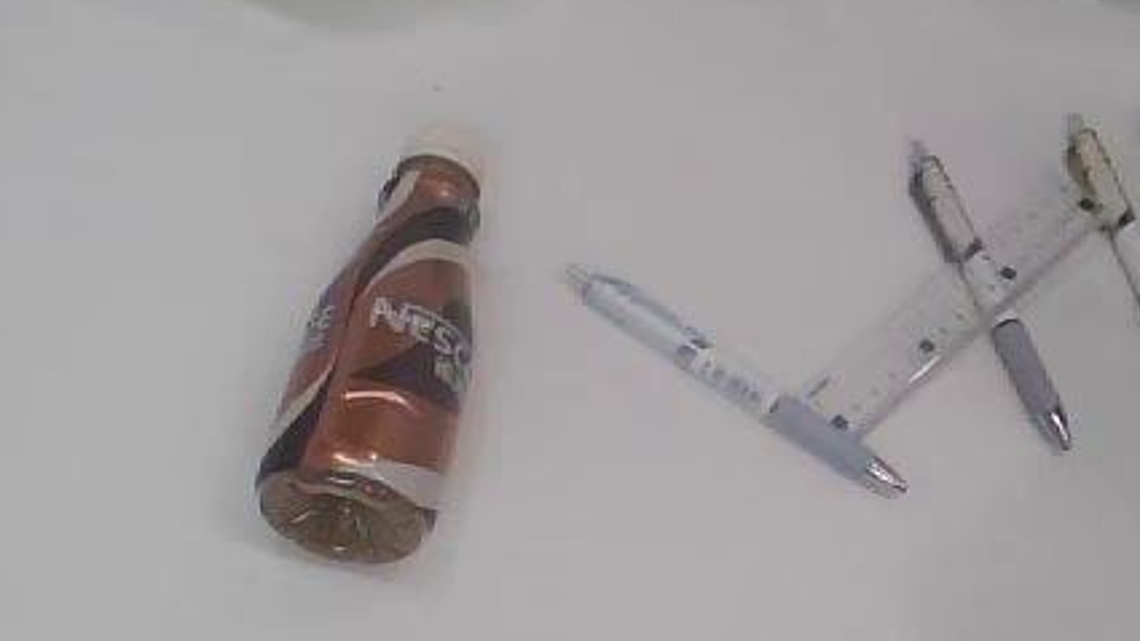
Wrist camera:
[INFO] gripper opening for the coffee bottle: 54 mm
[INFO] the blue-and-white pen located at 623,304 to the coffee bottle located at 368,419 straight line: 136 mm
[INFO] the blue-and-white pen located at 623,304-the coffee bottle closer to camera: the coffee bottle
